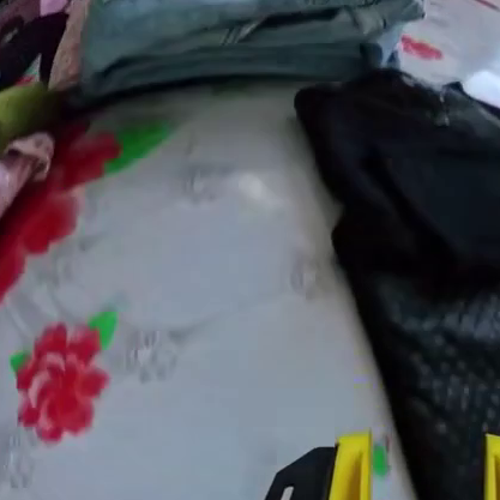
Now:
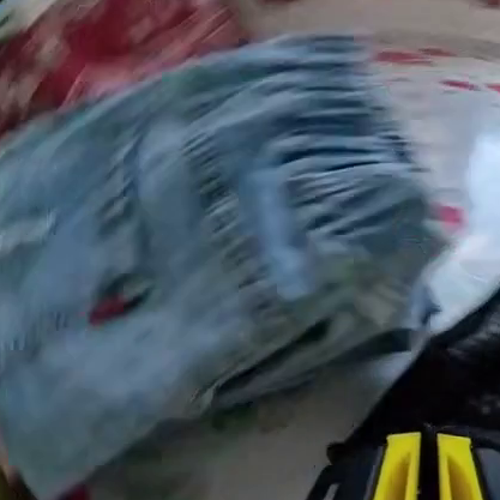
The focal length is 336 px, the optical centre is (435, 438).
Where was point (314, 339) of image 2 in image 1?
[327, 18]
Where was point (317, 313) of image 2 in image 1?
[335, 2]
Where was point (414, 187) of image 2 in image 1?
out of view
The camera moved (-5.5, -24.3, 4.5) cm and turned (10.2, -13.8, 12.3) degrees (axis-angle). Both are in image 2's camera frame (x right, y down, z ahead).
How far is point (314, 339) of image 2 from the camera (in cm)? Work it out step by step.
In image 1: (327, 18)
Lens distortion: too large to triangulate
Estimated depth ≈ 17.0 cm
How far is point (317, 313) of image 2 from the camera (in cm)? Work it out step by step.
In image 1: (335, 2)
Lens distortion: too large to triangulate
Estimated depth ≈ 15.3 cm
